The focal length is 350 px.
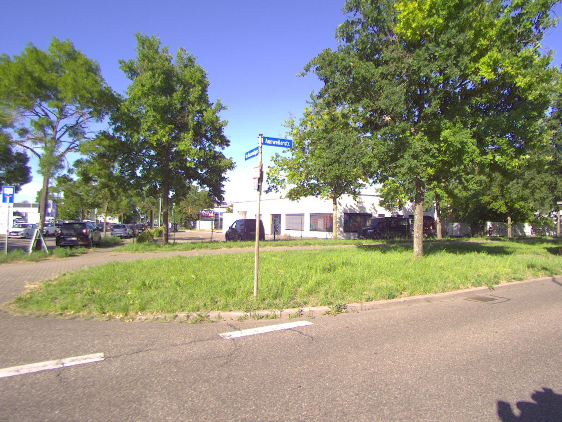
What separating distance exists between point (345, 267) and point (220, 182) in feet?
45.8

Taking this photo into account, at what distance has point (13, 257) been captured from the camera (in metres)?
12.9

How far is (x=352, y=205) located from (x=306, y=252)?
23.0m

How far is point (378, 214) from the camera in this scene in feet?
125

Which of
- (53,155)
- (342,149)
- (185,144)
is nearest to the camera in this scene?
(342,149)

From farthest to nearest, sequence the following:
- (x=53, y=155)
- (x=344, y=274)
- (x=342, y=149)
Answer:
1. (x=53, y=155)
2. (x=342, y=149)
3. (x=344, y=274)

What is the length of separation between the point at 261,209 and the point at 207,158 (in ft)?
100

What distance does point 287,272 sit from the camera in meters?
8.40

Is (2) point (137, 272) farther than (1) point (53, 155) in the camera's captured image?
No

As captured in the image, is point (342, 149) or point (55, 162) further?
point (55, 162)

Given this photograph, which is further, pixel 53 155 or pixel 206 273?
pixel 53 155

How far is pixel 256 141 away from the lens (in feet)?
20.7

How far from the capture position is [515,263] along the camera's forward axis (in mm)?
11108

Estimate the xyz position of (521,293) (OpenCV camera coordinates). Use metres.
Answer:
(5.24, 1.73, 7.64)

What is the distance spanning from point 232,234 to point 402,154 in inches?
571

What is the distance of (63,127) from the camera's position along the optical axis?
15635 mm

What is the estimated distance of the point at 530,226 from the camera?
151 feet

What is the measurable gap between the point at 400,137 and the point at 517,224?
4170cm

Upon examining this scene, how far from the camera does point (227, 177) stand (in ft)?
63.1

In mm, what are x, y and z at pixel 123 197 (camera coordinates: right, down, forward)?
(-12754, -1060, 27637)

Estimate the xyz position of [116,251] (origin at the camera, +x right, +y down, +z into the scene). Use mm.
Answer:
(-7305, 1741, 15167)

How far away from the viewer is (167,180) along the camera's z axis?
717 inches

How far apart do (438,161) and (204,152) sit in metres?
10.6
